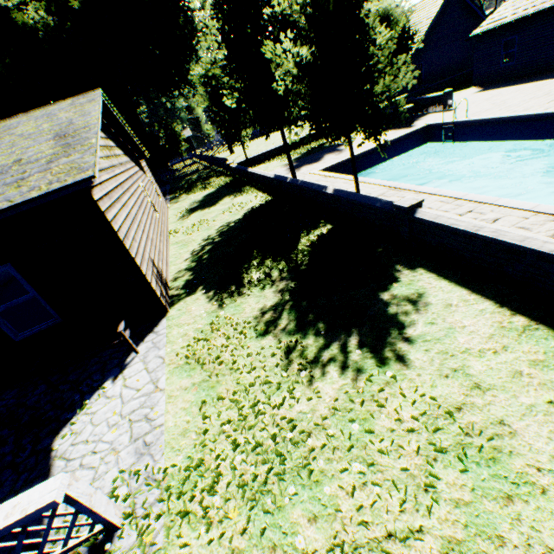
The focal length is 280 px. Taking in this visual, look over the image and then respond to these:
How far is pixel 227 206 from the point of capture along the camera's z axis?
14836 millimetres

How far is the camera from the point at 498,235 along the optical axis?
4.32m

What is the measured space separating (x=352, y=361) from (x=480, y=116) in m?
16.4

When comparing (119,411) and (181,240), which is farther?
(181,240)

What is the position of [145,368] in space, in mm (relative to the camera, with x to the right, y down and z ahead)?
(-2645, 1842, 5586)

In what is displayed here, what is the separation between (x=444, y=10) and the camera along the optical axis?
25.9m

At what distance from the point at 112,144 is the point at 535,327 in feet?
42.2

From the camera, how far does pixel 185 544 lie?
290 cm

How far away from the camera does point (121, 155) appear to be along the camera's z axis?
11039 mm

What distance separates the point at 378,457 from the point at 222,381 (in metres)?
2.61

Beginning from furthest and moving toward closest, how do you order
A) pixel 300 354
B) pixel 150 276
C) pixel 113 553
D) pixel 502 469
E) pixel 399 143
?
1. pixel 399 143
2. pixel 150 276
3. pixel 300 354
4. pixel 113 553
5. pixel 502 469

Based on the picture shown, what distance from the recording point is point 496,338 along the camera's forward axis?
378 centimetres

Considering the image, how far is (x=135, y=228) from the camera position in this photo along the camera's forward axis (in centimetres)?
779

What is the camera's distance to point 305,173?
50.8 feet

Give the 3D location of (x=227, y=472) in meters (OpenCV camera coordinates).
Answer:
(-0.61, 2.41, 3.42)

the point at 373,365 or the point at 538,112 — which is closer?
the point at 373,365

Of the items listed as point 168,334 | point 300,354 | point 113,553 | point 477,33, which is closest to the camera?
point 113,553

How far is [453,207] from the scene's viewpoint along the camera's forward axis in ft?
23.4

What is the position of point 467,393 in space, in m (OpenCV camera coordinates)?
(2.27, 1.39, 3.31)

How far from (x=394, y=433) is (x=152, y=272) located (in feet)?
21.5

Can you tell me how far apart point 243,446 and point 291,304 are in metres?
2.88

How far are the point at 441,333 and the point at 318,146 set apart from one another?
20770 mm

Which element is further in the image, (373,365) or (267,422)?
(373,365)
